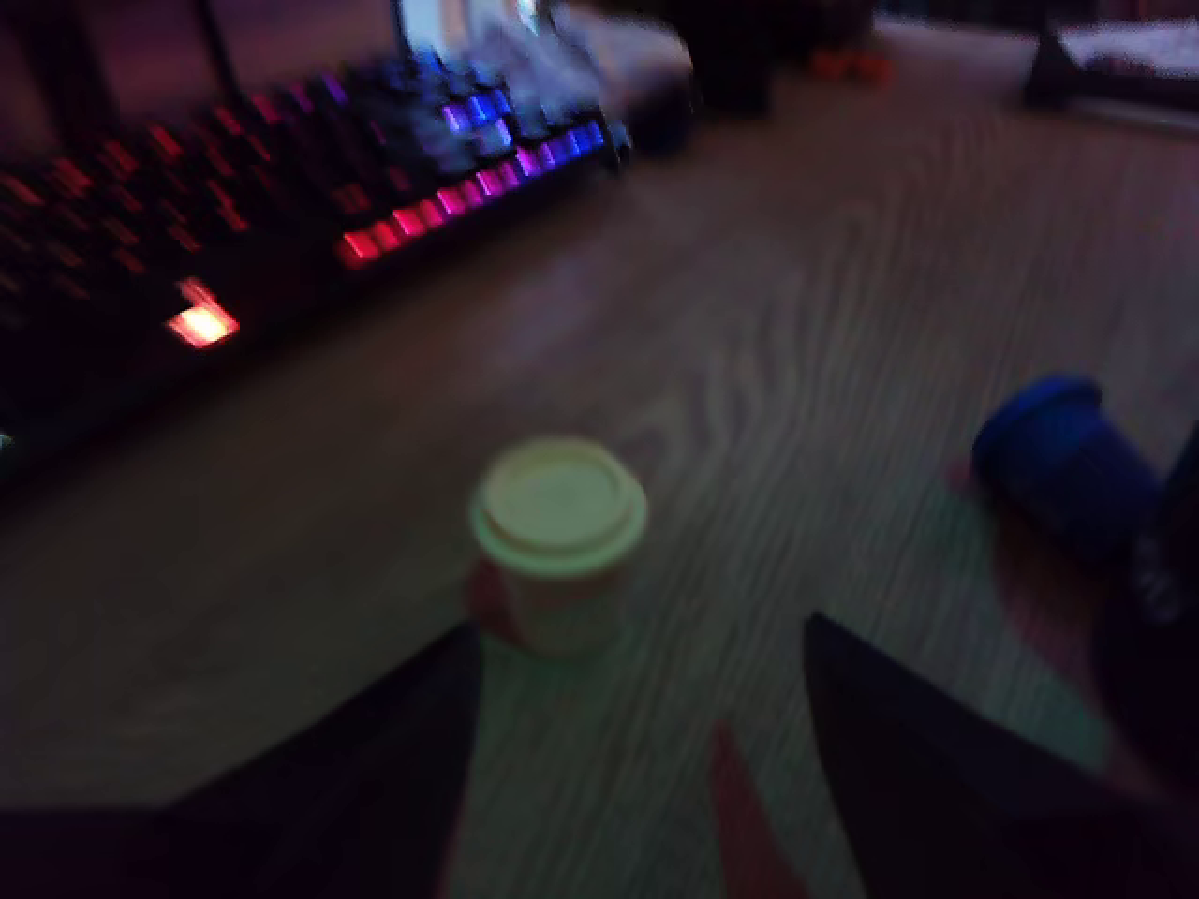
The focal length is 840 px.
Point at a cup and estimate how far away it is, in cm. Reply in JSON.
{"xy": [559, 514], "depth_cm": 17.8}
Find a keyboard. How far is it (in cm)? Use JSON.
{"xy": [163, 248], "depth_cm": 28.1}
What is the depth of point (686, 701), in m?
0.184
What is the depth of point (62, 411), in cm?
23.3
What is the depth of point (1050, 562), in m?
0.212
